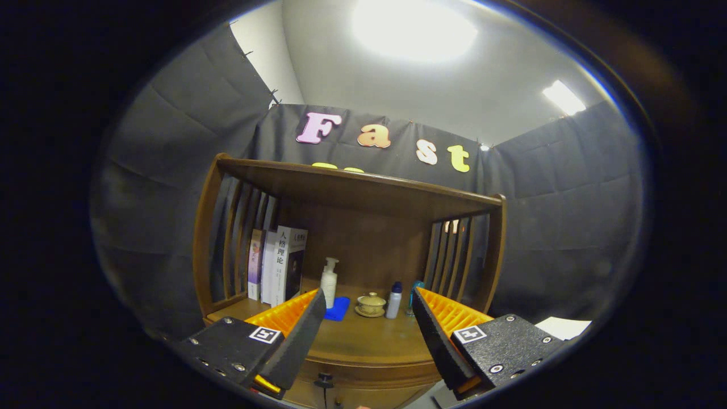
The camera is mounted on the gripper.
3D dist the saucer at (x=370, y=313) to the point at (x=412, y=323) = 12.7cm
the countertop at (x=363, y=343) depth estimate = 30.6cm
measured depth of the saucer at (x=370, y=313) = 44.9cm
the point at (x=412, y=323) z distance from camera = 42.5cm
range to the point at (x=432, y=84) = 150.6cm
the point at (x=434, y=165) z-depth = 124.6cm
